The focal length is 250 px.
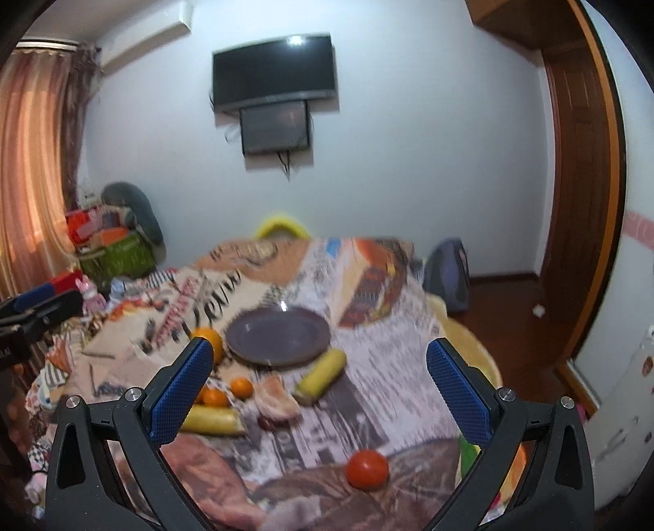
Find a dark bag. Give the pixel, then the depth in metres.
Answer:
(448,276), 1.368 metres

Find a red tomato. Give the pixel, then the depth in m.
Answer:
[367,469], 0.199 m

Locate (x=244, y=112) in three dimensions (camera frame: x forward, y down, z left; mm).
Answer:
(1193, -905, 432)

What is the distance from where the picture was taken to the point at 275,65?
107.7 centimetres

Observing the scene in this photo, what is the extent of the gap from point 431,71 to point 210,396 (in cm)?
183.0

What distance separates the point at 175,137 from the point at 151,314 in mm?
1395

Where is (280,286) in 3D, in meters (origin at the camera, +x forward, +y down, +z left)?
(0.653, 0.043, 0.102)

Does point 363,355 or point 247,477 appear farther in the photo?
point 363,355

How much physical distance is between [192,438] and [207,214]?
1.513 meters

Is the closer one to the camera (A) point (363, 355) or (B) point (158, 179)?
(A) point (363, 355)

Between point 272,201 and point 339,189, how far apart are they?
1.353 ft

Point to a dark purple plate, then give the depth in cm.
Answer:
(278, 336), 46.4 cm

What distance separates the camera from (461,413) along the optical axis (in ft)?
0.245

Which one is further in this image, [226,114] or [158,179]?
[158,179]

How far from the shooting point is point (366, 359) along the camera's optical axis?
39.9 centimetres

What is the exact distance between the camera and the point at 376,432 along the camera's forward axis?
0.886 feet

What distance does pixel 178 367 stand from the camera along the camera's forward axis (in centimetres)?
8.4

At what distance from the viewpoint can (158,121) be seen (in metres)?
1.241

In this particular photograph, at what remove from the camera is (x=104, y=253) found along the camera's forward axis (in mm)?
1142

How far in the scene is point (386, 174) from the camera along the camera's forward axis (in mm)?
1398
